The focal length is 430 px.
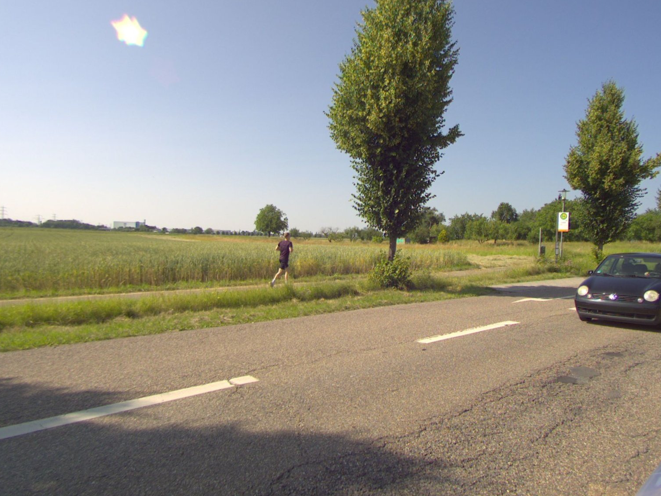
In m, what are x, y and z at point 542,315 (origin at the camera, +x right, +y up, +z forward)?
(4.58, -1.41, 9.38)

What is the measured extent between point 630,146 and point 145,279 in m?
28.1

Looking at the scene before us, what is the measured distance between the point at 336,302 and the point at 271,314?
258cm

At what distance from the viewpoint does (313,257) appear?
20.1 metres

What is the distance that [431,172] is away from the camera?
48.3 ft

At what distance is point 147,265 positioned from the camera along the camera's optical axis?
1515cm

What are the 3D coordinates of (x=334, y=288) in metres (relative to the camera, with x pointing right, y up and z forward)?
(0.14, -1.20, 13.32)

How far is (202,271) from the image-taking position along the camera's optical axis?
1650cm

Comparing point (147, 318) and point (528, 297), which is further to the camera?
point (528, 297)

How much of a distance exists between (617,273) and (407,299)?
4976 millimetres

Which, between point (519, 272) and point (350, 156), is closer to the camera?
point (350, 156)

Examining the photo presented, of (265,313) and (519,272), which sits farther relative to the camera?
(519,272)

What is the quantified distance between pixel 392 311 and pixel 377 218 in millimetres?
5183

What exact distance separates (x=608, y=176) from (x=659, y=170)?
8.15 feet

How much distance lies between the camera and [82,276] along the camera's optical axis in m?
13.7

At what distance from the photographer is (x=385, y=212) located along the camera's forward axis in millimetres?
14172

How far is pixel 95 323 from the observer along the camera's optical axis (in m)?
8.82

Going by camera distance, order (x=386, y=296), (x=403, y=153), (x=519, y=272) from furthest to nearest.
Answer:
(x=519, y=272) > (x=403, y=153) > (x=386, y=296)

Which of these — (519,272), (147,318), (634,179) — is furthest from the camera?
(634,179)

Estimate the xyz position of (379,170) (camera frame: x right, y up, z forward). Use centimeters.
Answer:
(156, 241, 1391)

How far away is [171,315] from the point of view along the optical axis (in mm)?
8999

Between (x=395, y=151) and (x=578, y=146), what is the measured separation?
65.9 ft

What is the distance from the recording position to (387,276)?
14416 mm
